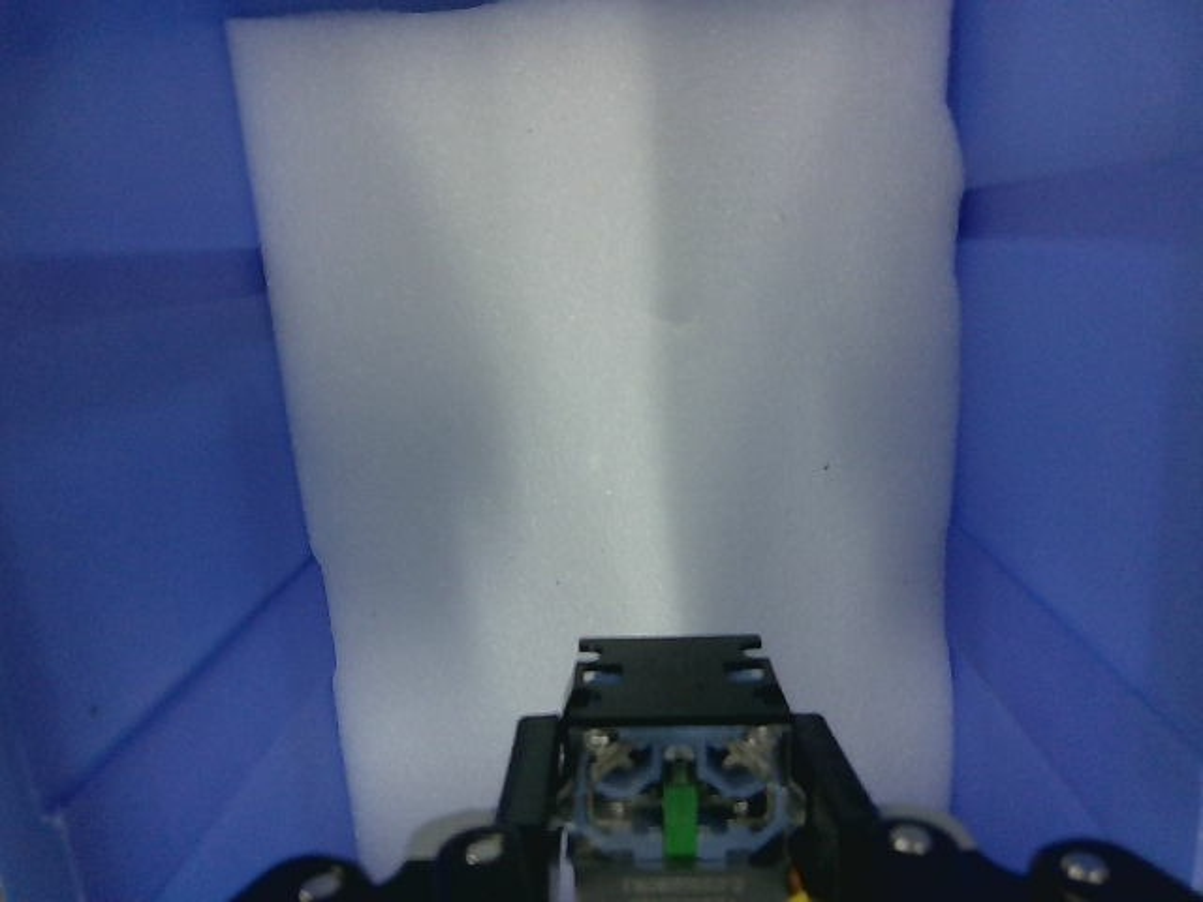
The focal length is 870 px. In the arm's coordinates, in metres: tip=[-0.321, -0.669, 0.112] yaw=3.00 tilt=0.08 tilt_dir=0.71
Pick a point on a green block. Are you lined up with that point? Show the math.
Green block: at (675, 799)
Where the gripper would land: (669, 765)
Offset right in the picture ≈ 0.001 m
Offset up in the picture ≈ 0.008 m (measured in the arm's xy plane; from this camera angle, the point appears below the landing spot)
Picture right, in the arm's axes = (cos(yaw), sin(yaw)) = (cos(3.00), sin(3.00)) = (-0.990, 0.141)
Picture up, in the arm's axes = (-sin(yaw), cos(yaw)) = (-0.141, -0.990)
Move = offset right × picture right + offset up × picture up = 0.001 × (-0.990, 0.141) + 0.008 × (-0.141, -0.990) = (-0.002, -0.008) m
Goal = tip + move = (-0.321, -0.669) + (-0.002, -0.008) = (-0.323, -0.677) m
Distance to move = √((-0.002)² + (-0.008)²) = 0.008 m
Lined up (within 0.02 m)? 0.008 < 0.02, so yes
